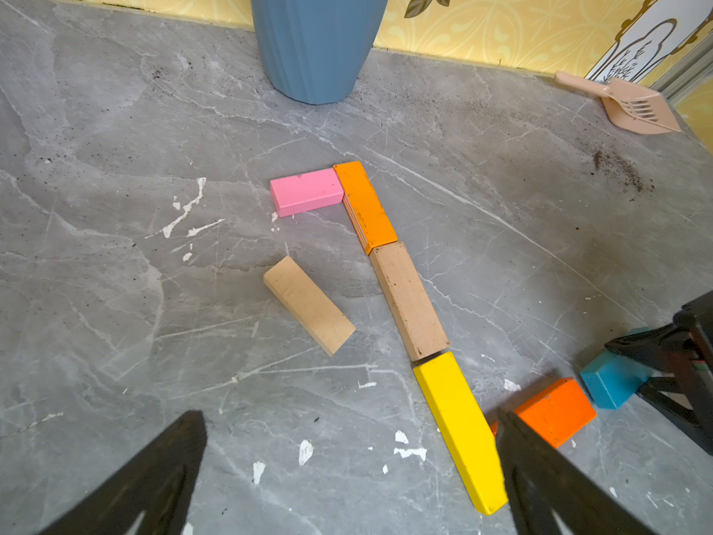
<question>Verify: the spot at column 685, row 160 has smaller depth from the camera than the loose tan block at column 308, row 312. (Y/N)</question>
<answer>N</answer>
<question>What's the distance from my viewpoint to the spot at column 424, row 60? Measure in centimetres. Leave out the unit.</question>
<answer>41</answer>
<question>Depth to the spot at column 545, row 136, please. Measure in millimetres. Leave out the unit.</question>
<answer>400</answer>
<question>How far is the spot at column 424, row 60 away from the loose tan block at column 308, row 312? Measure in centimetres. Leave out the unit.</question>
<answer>38</answer>
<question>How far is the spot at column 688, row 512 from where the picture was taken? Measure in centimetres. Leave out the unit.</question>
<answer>24</answer>
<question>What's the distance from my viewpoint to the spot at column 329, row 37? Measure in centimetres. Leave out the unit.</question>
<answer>25</answer>
